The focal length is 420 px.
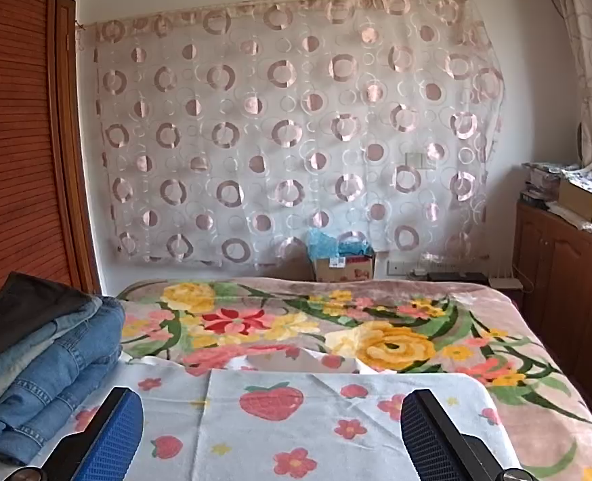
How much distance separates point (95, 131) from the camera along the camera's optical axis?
7.206 ft

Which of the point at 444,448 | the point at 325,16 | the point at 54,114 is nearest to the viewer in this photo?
the point at 444,448

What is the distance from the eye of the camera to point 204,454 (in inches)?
16.22

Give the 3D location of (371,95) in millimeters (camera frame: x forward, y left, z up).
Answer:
(2059, -381, 731)

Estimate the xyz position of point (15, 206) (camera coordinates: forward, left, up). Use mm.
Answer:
(1076, 822, 123)

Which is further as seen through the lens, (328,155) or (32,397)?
(328,155)

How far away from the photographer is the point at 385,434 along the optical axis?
442 millimetres

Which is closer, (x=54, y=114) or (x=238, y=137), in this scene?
(x=54, y=114)

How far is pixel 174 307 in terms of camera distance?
1.39 m

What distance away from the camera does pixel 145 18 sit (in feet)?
6.75

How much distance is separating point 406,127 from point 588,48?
42.09 inches

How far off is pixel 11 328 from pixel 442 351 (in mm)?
1024

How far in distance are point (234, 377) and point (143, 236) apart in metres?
1.93

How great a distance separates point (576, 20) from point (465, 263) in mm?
1446

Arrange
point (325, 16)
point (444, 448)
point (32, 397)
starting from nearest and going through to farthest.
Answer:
1. point (444, 448)
2. point (32, 397)
3. point (325, 16)

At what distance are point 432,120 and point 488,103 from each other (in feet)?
1.06

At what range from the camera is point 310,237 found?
2.24 meters

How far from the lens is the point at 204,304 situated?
142.0cm

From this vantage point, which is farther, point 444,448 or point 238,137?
point 238,137

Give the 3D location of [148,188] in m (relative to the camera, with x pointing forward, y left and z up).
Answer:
(2.251, 0.801, 0.296)

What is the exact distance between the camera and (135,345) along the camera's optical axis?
1.13m

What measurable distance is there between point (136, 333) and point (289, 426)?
87.7cm

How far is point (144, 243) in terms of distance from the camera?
232.4 centimetres
